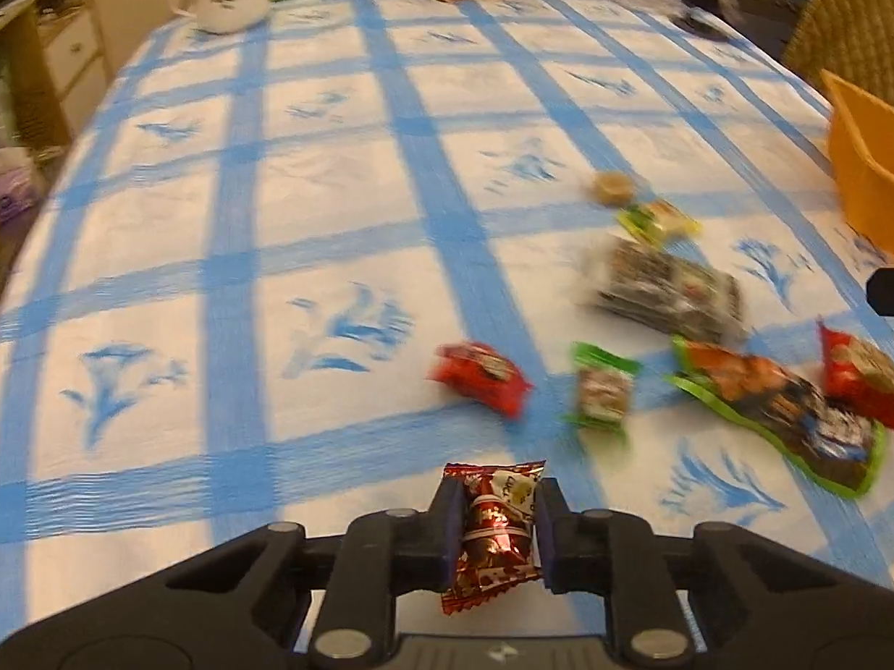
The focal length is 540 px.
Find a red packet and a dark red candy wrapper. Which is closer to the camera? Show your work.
Red packet: at (480, 378), depth ≈ 20.2 cm
Dark red candy wrapper: at (491, 533), depth ≈ 13.2 cm
Compare the depths: 13.2 < 20.2
Answer: dark red candy wrapper
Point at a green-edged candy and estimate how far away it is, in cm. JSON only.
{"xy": [599, 396], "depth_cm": 20.7}
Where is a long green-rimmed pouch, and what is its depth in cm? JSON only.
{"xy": [780, 417], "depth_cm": 20.8}
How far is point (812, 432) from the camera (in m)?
0.206
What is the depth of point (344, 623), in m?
0.064
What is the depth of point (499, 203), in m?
0.291
